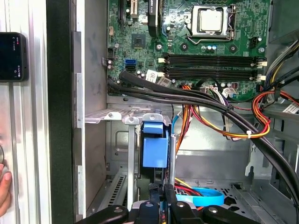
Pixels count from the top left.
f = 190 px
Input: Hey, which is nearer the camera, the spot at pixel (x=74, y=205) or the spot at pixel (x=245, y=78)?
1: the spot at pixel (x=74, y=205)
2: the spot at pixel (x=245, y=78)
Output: 1
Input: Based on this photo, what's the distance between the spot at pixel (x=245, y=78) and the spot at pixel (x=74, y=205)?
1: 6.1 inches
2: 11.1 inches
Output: 2
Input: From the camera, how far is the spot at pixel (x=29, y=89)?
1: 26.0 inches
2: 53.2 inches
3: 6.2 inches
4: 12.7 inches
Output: 4
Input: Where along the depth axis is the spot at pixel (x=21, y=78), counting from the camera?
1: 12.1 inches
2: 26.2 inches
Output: 1
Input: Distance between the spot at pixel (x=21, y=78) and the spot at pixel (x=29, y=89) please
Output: 0.8 inches
